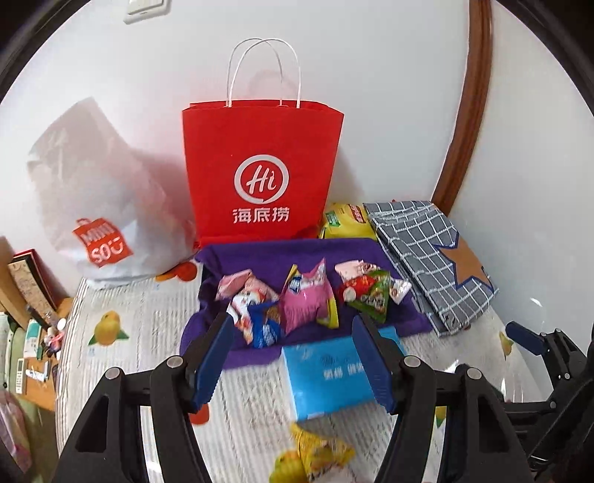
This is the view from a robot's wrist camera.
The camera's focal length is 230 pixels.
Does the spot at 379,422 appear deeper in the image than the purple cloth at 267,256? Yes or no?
No.
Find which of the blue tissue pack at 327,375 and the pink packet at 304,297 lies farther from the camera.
The pink packet.
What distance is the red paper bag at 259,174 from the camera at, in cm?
Approx. 32.7 centimeters.
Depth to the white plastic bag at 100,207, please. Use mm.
Approx. 218 millimeters.
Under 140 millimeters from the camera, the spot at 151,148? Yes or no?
No.
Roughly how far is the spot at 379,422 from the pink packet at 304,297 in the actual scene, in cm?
Approx. 20.5 centimeters.
